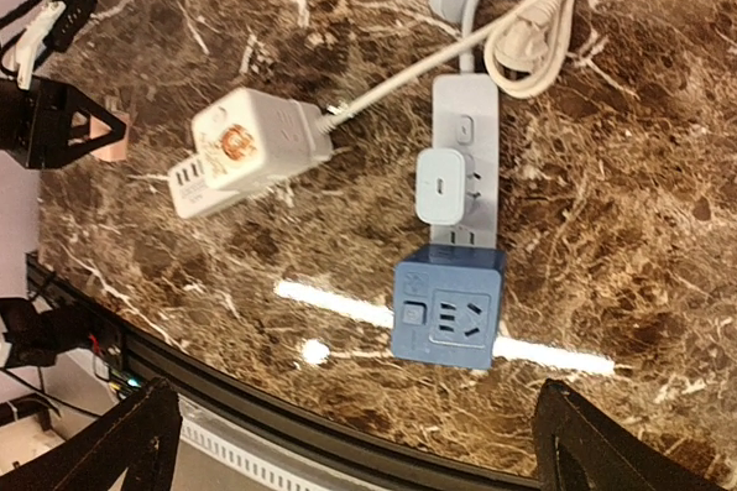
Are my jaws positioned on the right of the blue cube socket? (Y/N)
N.
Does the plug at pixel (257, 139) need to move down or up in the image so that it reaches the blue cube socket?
Down.
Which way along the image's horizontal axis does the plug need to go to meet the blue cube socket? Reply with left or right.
Right.
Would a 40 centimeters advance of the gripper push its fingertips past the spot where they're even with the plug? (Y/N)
Y.
